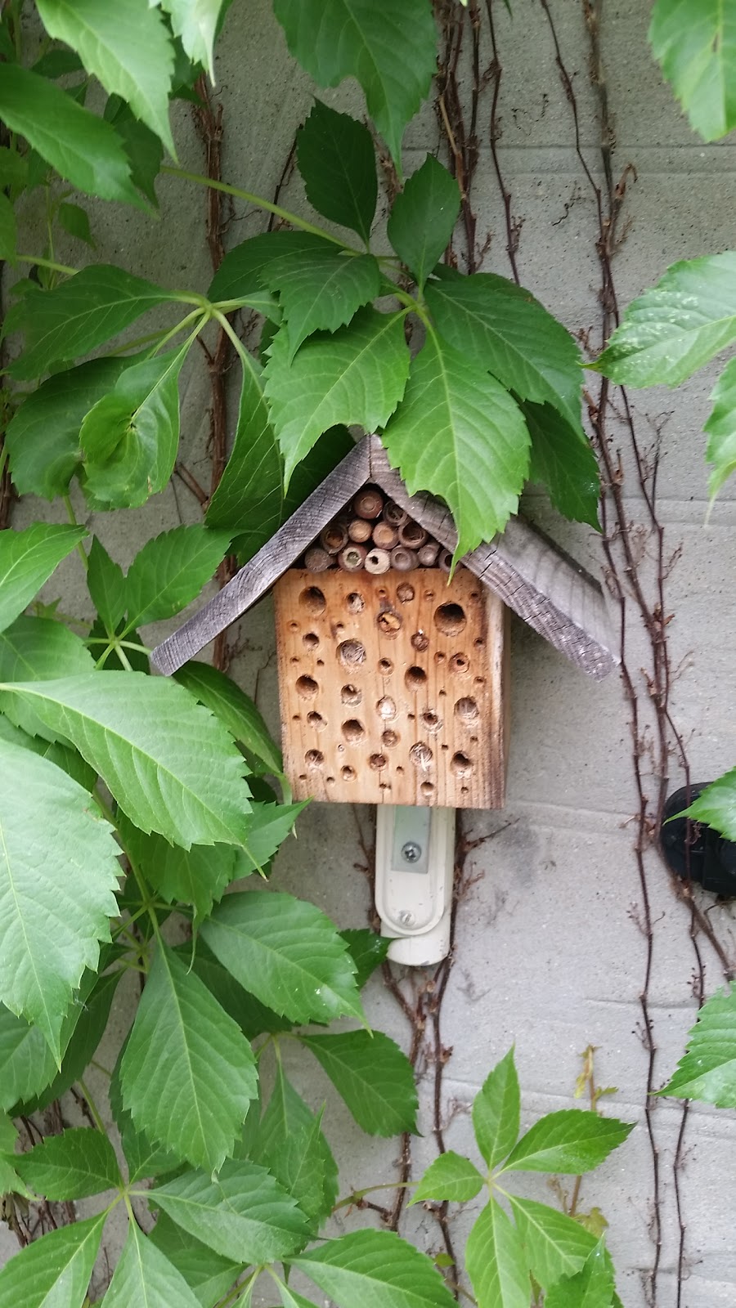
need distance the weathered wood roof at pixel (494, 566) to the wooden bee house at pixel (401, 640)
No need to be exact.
5 cm
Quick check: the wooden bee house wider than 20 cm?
no
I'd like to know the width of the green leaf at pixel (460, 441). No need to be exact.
5 cm
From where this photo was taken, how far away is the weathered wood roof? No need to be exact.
54 cm
